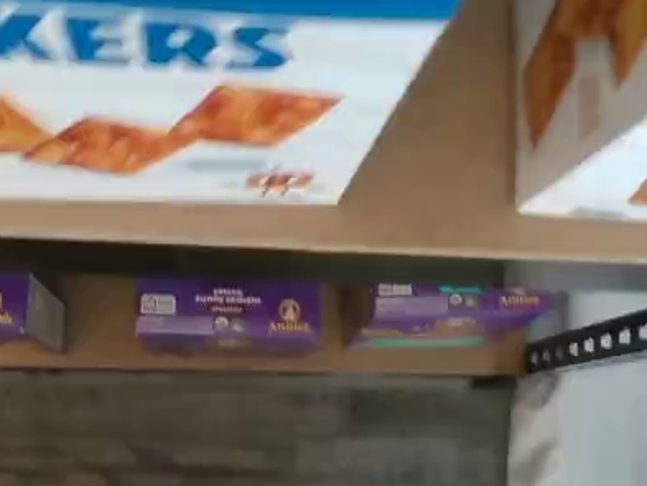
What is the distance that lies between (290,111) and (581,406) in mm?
811

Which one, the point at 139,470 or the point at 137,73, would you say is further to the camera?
the point at 139,470

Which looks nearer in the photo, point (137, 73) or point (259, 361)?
point (137, 73)

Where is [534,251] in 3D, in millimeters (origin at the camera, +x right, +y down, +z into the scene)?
(64, 2, 301)

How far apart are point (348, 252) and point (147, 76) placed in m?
0.126

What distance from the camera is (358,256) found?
1.006ft

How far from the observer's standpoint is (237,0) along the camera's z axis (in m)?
0.156

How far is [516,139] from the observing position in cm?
30.5

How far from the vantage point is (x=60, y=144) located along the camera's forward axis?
8.91 inches

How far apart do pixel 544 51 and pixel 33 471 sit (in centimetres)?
82.0

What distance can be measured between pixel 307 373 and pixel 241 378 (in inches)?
2.66

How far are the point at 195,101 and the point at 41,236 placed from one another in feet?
0.361

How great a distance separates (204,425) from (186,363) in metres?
0.090

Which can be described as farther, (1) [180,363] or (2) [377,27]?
(1) [180,363]

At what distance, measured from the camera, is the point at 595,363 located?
79.4 centimetres

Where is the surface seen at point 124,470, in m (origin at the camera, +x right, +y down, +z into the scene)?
(-0.197, 0.225, 0.978)

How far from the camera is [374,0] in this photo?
157mm

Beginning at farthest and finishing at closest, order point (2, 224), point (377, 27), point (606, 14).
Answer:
point (2, 224)
point (606, 14)
point (377, 27)

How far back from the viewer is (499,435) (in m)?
1.025

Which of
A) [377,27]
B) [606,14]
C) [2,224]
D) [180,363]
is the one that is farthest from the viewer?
[180,363]

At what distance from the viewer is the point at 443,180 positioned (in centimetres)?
30.1

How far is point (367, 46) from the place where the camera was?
0.175 m

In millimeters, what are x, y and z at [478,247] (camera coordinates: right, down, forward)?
(47, 1, 299)
